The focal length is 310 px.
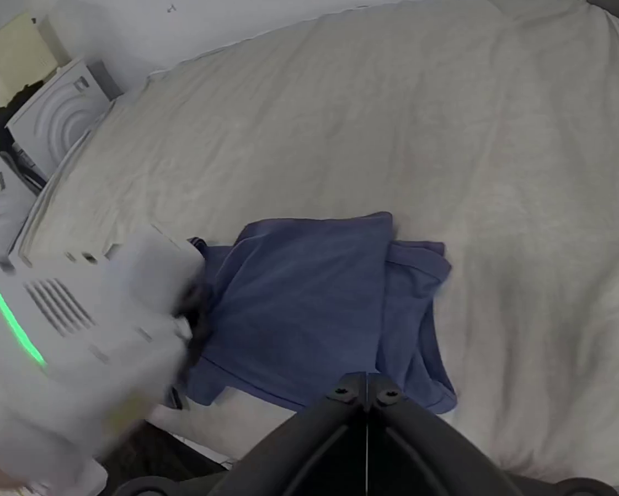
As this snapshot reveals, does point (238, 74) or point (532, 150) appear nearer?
point (532, 150)

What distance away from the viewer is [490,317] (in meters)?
0.208

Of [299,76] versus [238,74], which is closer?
[299,76]

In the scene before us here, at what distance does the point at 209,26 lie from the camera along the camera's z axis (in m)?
1.098

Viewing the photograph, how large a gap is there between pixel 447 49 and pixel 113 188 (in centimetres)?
71.5

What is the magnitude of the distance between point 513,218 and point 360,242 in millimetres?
143

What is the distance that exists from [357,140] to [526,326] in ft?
0.945

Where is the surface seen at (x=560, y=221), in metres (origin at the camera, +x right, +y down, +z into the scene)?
(0.221, -0.023, 0.218)

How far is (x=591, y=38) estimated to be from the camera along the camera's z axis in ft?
1.071

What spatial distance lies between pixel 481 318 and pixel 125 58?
189.5 centimetres

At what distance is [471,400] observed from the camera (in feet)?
0.601

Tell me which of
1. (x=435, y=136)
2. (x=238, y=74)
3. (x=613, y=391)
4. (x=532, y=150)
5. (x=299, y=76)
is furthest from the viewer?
(x=238, y=74)

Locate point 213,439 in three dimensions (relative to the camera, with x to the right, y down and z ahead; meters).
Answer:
(-0.098, 0.180, 0.258)

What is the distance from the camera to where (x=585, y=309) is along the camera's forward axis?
6.79 inches

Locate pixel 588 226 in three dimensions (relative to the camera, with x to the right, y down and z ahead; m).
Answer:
(0.245, -0.018, 0.202)

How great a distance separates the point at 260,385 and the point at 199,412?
0.088m

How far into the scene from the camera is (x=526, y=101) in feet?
1.004

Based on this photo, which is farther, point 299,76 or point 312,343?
point 299,76

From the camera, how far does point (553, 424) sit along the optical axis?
14.6cm

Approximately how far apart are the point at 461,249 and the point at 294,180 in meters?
0.214

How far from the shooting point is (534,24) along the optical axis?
1.351 ft

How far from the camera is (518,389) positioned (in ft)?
0.561

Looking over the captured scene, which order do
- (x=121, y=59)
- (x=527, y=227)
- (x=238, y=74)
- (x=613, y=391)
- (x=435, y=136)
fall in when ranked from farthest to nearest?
(x=121, y=59) → (x=238, y=74) → (x=435, y=136) → (x=527, y=227) → (x=613, y=391)
